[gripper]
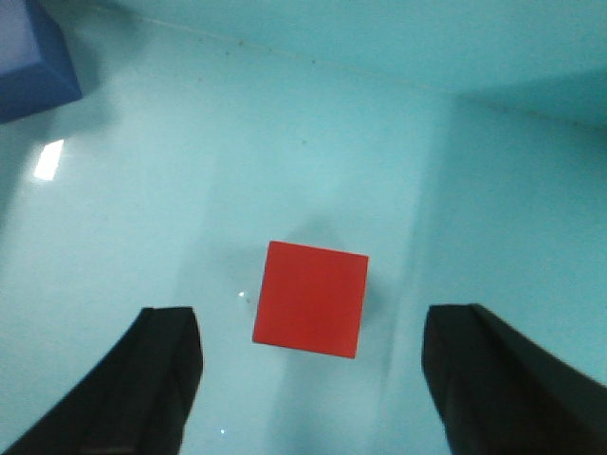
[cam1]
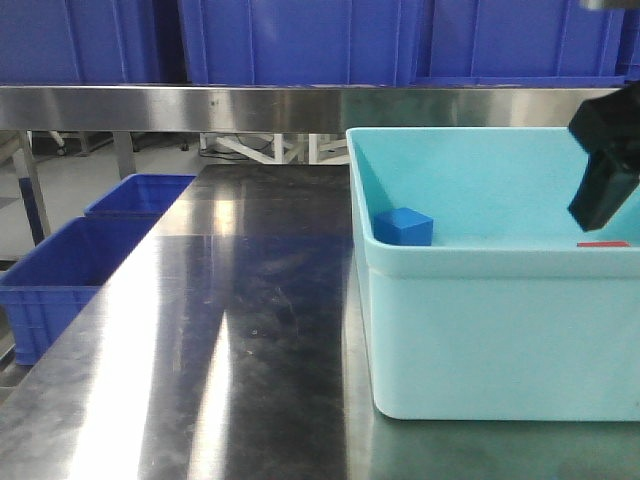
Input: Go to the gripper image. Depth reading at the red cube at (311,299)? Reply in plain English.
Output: The camera is separated from the red cube at (311,299) by 15.8 centimeters.
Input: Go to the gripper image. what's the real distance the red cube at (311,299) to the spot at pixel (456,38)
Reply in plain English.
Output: The estimated distance from the spot at pixel (456,38) to the red cube at (311,299) is 11.2 centimeters.
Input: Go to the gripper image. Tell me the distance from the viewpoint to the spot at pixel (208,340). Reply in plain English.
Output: Looking through the camera, the spot at pixel (208,340) is about 19.1 centimeters away.
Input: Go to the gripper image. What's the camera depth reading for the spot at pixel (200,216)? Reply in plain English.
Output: The camera sees the spot at pixel (200,216) at a depth of 19.7 centimeters.
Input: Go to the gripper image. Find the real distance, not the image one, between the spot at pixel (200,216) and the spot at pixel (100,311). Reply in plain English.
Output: The spot at pixel (100,311) lies at a distance from the spot at pixel (200,216) of about 5.5 centimeters.
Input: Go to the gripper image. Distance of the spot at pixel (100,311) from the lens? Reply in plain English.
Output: Looking through the camera, the spot at pixel (100,311) is about 19.0 centimeters away.
